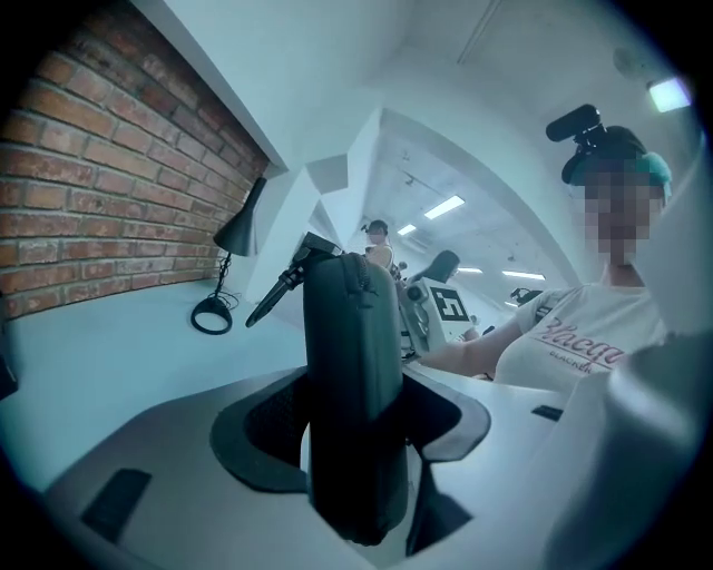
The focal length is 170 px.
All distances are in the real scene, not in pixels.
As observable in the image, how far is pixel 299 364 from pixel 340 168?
0.94 m

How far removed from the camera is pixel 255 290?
0.82 m

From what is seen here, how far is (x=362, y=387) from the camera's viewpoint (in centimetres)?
8.1

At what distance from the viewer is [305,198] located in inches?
35.34

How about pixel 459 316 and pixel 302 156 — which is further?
pixel 302 156

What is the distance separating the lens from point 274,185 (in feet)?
2.32

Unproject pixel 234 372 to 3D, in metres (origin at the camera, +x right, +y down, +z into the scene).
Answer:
(-0.292, 0.214, 0.331)

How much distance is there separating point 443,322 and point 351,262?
6.30 inches

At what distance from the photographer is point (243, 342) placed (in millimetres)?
448

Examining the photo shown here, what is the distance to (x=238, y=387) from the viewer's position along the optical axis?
0.222ft

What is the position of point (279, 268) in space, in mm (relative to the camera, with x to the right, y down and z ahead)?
(-465, -97, 983)

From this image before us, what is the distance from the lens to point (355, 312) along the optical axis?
0.280 feet

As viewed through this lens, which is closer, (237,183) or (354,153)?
(237,183)

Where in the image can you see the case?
(355, 380)

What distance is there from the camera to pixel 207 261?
2.113 ft

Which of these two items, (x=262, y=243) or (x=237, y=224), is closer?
(x=237, y=224)

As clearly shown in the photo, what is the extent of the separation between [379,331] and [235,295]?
84.7cm

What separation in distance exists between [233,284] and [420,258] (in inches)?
158.19
